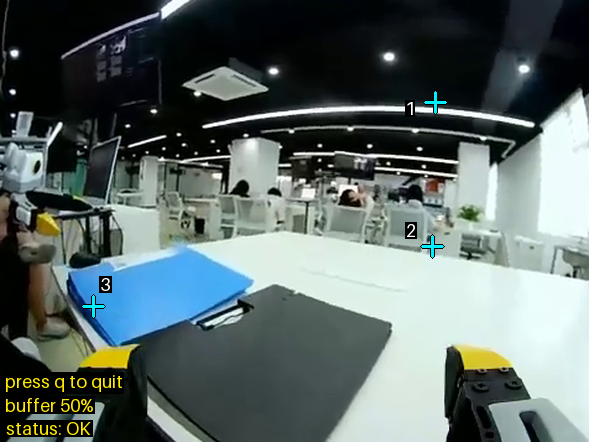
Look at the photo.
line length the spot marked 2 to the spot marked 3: 3.4 meters
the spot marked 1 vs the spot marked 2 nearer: The spot marked 2
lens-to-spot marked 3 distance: 0.3 meters
